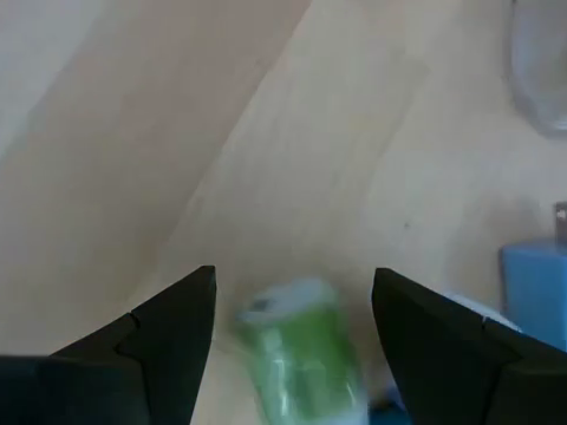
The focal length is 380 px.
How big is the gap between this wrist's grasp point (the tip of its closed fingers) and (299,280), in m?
0.01

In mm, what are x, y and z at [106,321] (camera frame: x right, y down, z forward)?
(-50, 31, 105)

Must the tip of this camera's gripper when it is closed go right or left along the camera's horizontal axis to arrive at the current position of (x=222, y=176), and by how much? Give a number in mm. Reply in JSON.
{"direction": "left", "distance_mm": 21}

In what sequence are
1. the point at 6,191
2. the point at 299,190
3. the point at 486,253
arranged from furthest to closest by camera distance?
the point at 486,253 > the point at 299,190 > the point at 6,191

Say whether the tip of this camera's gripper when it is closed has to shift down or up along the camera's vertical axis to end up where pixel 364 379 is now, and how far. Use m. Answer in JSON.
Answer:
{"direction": "down", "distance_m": 0.037}

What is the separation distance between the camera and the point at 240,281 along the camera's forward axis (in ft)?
0.38

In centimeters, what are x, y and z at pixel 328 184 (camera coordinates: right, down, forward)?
(1.4, -0.9, 12.5)

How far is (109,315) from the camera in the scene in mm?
105

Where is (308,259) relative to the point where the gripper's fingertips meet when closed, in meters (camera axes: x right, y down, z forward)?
(0.005, -0.005, 0.014)

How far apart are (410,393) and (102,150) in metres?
0.10

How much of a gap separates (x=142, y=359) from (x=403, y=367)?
6.0 centimetres

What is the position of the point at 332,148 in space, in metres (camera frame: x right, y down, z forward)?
(0.016, -0.021, 0.125)

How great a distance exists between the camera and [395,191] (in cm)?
13.3

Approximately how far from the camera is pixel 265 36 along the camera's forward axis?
0.384 feet

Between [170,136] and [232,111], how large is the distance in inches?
0.78

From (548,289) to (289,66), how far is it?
4.47 inches

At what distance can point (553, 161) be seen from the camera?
156 mm

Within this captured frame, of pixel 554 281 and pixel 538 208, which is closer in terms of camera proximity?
pixel 554 281

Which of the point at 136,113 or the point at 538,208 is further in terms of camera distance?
the point at 538,208

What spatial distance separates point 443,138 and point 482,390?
0.10 m

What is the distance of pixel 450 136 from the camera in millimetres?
140

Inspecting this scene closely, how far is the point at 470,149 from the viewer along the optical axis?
0.470 ft

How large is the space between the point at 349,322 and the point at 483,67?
104 mm

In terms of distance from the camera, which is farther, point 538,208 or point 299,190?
point 538,208

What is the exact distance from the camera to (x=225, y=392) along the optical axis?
0.382ft

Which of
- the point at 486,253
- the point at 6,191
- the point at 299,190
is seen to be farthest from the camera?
the point at 486,253

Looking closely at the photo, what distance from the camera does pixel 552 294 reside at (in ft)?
0.43
